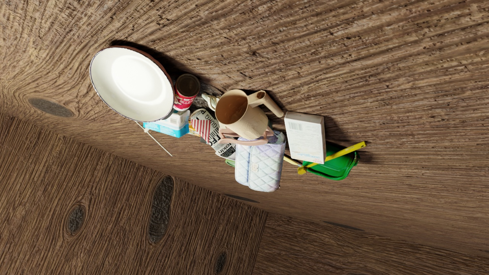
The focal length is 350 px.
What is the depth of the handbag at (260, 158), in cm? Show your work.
Edge pixels: (273, 130), (273, 191)
Real span parallel to the image plane ≈ 17.4 cm
Span in pixels = 191 - 130 = 61 px
Depth = focal length × real span / span in pixels = 350 × 17.4 / 61 = 99.8 cm
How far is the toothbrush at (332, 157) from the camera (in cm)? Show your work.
Edge pixels: (297, 172), (367, 143)
Real span parallel to the image plane ≈ 18.8 cm
Span in pixels = √((367 - 297)² + (172 - 143)²) = 76 px
Depth = focal length × real span / span in pixels = 350 × 18.8 / 76 = 86.6 cm
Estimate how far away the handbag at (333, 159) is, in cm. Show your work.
Edge pixels: (298, 173), (366, 141)
Real span parallel to the image plane ≈ 20.0 cm
Span in pixels = √((366 - 298)² + (173 - 141)²) = 75 px
Depth = focal length × real span / span in pixels = 350 × 20.0 / 75 = 93.3 cm
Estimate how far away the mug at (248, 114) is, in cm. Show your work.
Edge pixels: (215, 114), (283, 114)
Real span parallel to the image plane ≈ 15.3 cm
Span in pixels = 283 - 215 = 68 px
Depth = focal length × real span / span in pixels = 350 × 15.3 / 68 = 78.8 cm
